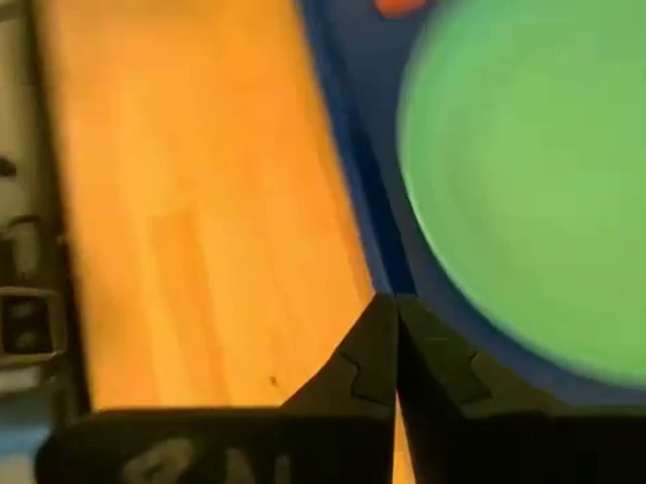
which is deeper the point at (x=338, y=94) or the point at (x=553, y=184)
The point at (x=338, y=94).
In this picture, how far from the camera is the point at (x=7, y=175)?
13.5 inches.
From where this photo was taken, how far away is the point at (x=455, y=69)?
10.1 inches.
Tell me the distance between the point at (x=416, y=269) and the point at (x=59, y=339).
9.1 inches.
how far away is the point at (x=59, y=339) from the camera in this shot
11.4 inches.
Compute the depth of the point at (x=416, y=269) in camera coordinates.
9.8 inches.
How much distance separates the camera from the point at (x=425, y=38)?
10.7 inches.
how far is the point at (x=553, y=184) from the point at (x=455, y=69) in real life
3.6 inches.
